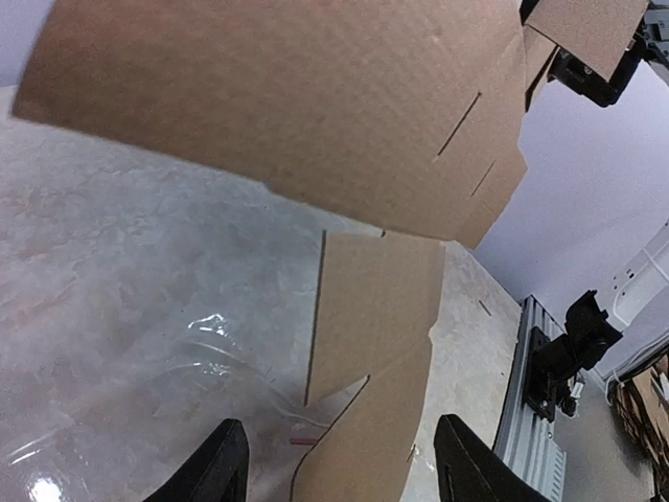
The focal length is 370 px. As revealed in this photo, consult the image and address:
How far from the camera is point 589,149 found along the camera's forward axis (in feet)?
1.796

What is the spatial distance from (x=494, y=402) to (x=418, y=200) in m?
0.373

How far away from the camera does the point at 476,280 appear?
0.594m

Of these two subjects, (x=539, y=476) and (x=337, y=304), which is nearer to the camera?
(x=337, y=304)

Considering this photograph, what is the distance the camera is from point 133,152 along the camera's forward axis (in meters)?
0.361

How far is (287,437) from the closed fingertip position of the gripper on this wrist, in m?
0.185

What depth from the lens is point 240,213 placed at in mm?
391

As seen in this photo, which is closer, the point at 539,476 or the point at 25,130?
the point at 25,130

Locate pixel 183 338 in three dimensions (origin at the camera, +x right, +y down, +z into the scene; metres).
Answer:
(-0.116, 0.066, 0.262)

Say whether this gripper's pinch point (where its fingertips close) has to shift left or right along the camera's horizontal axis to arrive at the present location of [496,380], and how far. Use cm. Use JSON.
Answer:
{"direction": "right", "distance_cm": 21.2}

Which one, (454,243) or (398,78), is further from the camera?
(454,243)

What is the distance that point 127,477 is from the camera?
0.564 ft

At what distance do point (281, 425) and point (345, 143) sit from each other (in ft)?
0.766

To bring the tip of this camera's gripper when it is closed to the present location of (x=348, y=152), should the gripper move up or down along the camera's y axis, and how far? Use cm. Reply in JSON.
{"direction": "up", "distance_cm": 7.7}

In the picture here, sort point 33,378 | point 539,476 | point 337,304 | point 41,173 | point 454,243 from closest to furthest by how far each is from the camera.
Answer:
point 337,304 → point 33,378 → point 41,173 → point 539,476 → point 454,243

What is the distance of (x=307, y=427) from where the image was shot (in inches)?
10.53

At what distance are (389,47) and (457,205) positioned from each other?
0.452 feet

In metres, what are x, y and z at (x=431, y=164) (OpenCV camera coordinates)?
(0.037, -0.034, 0.137)

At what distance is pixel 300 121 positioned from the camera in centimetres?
7.6

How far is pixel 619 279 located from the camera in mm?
403

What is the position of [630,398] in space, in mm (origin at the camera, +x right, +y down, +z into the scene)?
(656, 327, 590)

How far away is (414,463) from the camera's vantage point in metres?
0.291

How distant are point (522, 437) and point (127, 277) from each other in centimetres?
47.4

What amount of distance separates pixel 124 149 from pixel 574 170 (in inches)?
28.09

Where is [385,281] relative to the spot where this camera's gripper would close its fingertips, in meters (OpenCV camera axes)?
(0.019, -0.039, 0.054)

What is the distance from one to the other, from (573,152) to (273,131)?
685 mm

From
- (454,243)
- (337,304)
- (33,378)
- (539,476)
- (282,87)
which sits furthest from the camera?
(454,243)
